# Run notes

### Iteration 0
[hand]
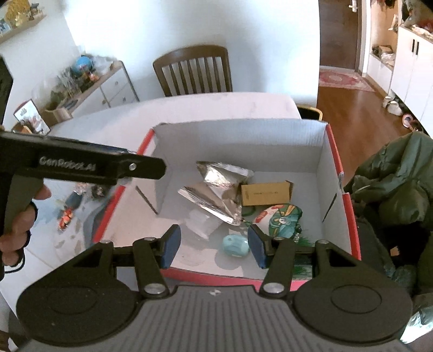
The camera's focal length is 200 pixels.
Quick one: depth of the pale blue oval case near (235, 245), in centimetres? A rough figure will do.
~25 centimeters

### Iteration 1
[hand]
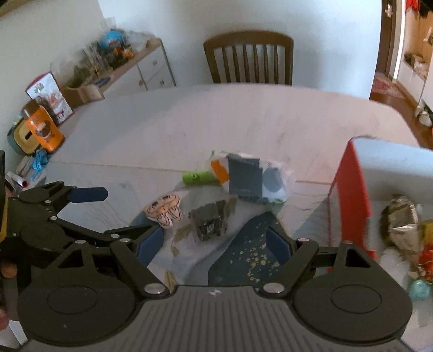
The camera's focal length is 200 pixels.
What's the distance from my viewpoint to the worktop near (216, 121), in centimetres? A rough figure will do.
~39 centimeters
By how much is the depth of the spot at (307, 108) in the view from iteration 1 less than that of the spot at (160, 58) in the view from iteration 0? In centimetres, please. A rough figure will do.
60 centimeters
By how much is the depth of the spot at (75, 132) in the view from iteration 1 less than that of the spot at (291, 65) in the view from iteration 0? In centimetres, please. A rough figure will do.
49 centimeters
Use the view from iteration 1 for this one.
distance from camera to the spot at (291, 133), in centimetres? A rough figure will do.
~34 centimeters
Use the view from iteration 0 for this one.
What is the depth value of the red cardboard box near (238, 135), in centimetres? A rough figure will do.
~30 centimeters
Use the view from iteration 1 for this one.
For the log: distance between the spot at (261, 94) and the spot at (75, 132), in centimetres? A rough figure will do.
~57 centimeters
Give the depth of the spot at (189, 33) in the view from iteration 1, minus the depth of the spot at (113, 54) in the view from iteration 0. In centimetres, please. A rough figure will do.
-16 centimeters
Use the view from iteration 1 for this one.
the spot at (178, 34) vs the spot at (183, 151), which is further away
the spot at (178, 34)
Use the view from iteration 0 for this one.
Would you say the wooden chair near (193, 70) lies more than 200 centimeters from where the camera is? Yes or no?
no
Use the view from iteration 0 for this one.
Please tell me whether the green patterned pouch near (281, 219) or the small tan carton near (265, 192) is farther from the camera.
the small tan carton
